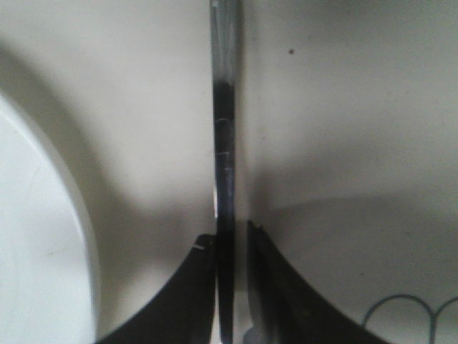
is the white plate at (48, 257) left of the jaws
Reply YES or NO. YES
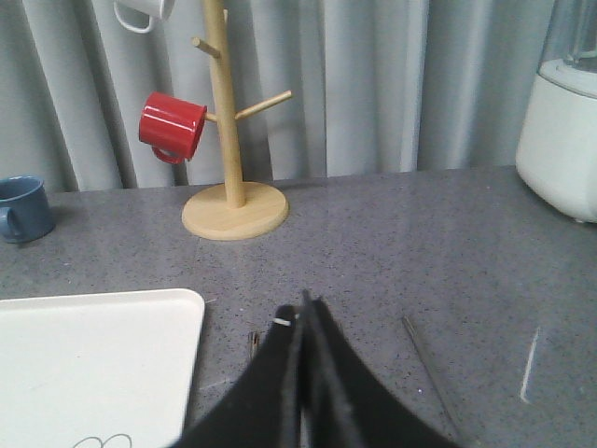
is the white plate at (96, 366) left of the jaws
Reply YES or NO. YES
